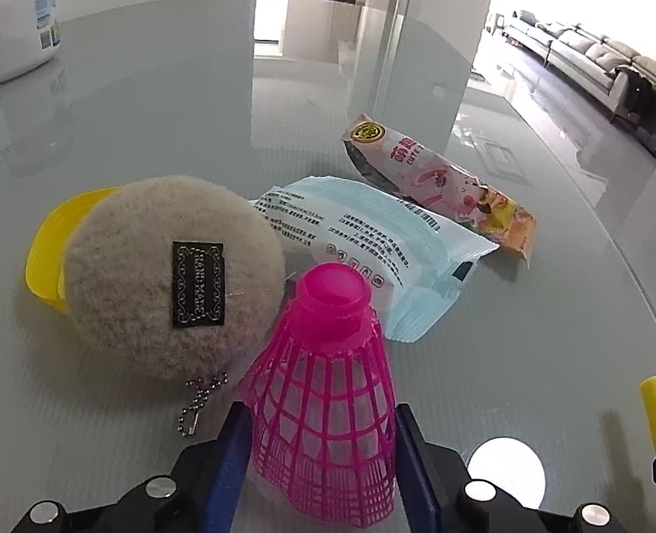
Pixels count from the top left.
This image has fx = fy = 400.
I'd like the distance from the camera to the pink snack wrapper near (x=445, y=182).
Around 20.3 cm
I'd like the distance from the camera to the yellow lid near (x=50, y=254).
Around 15.7 cm
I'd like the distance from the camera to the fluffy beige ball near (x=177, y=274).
Around 10.7 cm
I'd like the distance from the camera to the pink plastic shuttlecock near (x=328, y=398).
Around 8.8 cm
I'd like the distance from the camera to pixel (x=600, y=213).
Around 180.8 cm
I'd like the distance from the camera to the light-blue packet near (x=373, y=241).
Around 13.8 cm
